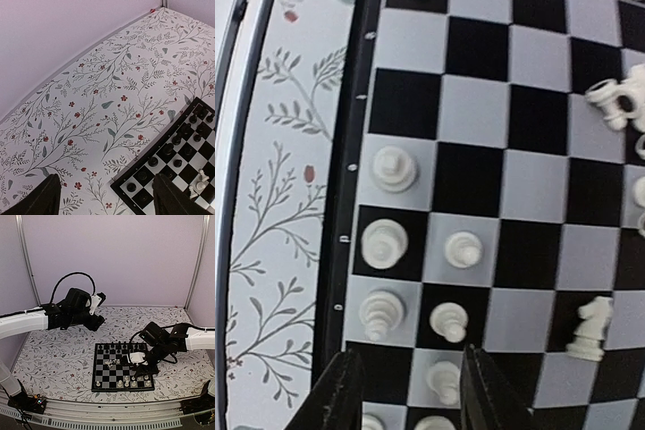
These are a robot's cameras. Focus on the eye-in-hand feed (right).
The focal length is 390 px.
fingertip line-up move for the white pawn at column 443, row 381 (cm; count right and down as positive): (+1.7, +6.9)
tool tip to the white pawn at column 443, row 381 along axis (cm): 4.0
